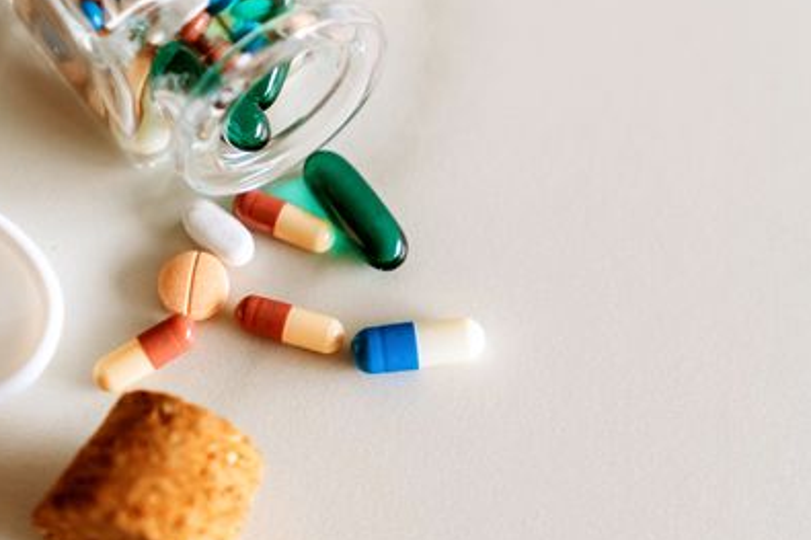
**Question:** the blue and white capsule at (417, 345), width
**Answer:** 0.7 centimeters

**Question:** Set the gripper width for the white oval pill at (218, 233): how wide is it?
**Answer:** 0.6 centimeters

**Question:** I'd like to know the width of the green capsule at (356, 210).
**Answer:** 0.8 centimeters

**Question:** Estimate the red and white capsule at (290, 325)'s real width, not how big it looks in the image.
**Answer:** 0.6 centimeters

